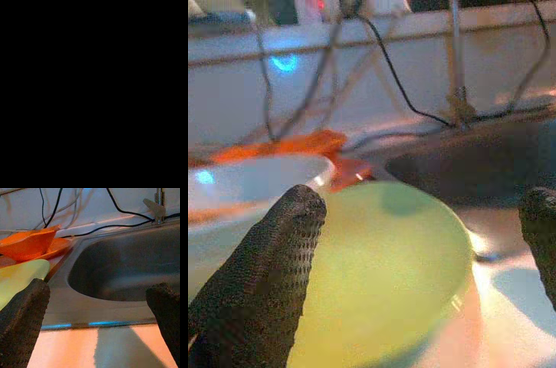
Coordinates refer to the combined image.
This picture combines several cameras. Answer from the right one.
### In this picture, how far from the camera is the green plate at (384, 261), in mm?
203mm from the camera.

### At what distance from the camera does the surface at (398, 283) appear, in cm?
Close to 17.9cm.

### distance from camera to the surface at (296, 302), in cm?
Depth: 7.9cm.

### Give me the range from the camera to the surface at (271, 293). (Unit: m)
Maybe 0.067m.

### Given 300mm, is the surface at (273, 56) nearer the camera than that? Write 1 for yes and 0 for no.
0

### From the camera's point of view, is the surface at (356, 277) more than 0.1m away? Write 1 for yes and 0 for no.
1

